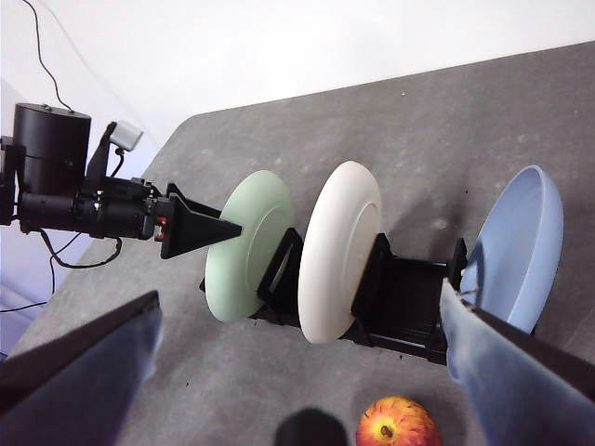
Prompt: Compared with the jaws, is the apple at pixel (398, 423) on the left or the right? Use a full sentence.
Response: To reach the apple at pixel (398, 423), the hand has to go right.

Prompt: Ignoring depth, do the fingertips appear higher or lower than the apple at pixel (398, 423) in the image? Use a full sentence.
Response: The fingertips are higher in the image.

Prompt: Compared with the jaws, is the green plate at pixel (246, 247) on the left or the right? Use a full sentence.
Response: To reach the green plate at pixel (246, 247), the hand has to go left.

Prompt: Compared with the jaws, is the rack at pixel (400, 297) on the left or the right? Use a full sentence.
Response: To reach the rack at pixel (400, 297), the hand has to go right.

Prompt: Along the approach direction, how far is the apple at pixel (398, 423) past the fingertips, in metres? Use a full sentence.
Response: Looking down the gripper's axis, the fingertips are behind the apple at pixel (398, 423) by 0.162 m.

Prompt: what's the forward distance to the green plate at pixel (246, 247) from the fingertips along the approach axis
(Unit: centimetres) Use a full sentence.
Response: Depth-wise, along the approach, the green plate at pixel (246, 247) lies in front of the fingers by 31.3 cm.

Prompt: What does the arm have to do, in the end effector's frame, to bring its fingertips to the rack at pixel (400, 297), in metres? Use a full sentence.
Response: Go 0.116 m to the right, 0.197 m down and 0.324 m forward.

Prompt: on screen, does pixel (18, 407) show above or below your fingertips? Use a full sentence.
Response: In the image, pixel (18, 407) is below the fingertips.

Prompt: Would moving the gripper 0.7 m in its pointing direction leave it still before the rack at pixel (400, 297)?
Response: no

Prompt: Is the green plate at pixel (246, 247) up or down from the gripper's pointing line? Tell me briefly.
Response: It's down in the gripper's frame.

